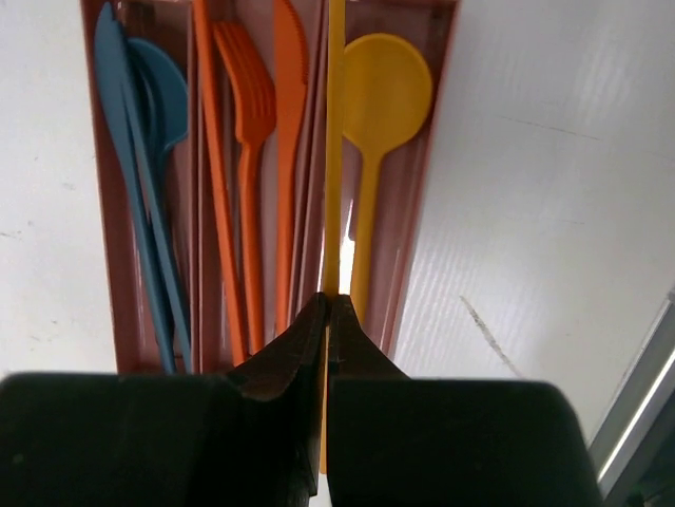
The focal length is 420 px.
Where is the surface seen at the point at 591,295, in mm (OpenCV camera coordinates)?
(112, 21, 188)

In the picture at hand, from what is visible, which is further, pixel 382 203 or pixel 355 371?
pixel 382 203

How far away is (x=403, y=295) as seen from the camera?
0.661 feet

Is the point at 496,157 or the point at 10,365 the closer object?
the point at 496,157

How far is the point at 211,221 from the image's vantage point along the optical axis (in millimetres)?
194

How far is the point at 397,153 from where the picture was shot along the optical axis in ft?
0.577

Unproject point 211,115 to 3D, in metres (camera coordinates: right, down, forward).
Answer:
(-0.054, -0.053, 0.163)

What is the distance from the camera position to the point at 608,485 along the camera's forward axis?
8.92 inches

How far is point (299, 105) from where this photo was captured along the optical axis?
0.564ft

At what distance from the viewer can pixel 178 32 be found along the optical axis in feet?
0.562

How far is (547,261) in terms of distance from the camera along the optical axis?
0.609 feet

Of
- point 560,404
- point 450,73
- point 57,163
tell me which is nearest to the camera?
point 560,404

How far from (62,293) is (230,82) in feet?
0.553

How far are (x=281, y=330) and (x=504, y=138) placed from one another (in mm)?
139

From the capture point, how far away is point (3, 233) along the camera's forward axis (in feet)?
0.762

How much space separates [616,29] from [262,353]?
0.167 meters

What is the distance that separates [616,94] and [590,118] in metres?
0.012
